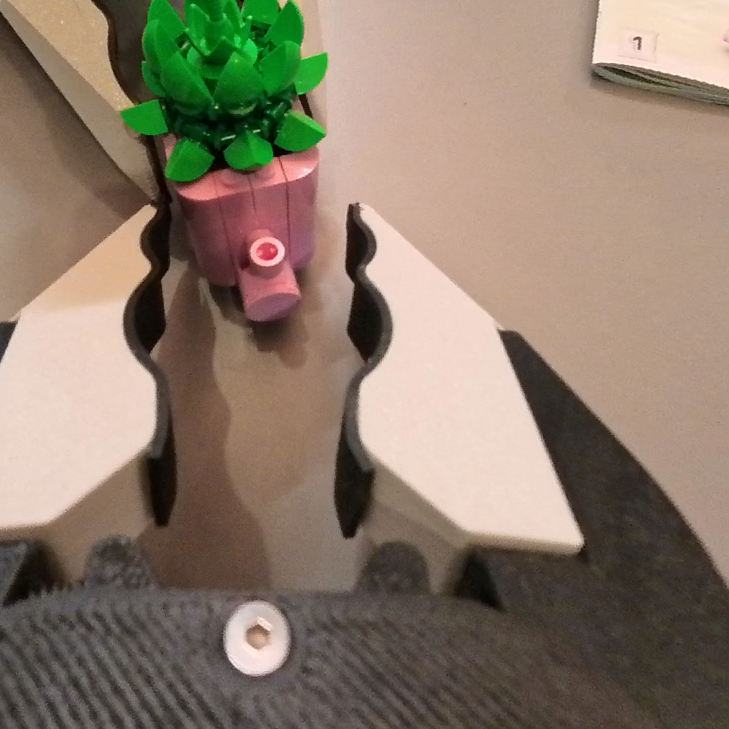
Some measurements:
- point <73, 354> distance from lens: 8cm
- point <20, 182> / point <666, 642> distance: 20cm
- depth at point <178, 163>: 11cm
- sensor-to-point <520, 57> distance: 20cm
- farther from viewpoint point <335, 500> vs point <666, 642>: Point <335, 500>
- depth to point <20, 182>: 17cm
- range to point <630, 420>: 18cm
